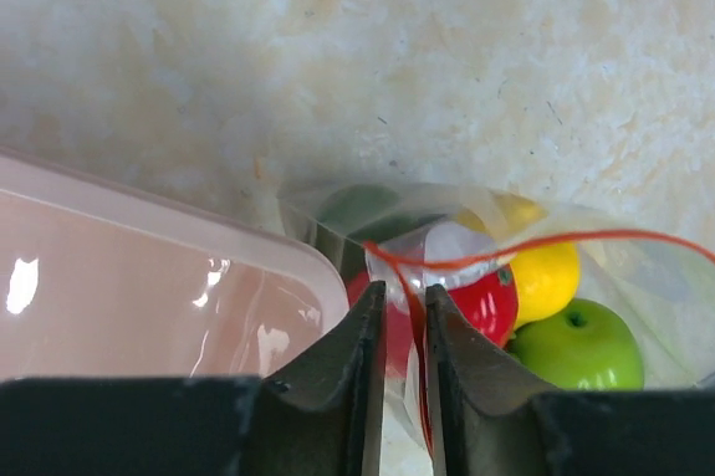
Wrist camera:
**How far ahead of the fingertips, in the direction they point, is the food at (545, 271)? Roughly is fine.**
0.07 metres

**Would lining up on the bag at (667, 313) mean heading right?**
yes

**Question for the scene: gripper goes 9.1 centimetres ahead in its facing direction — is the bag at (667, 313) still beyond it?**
yes

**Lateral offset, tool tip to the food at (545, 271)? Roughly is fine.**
right 0.07 metres

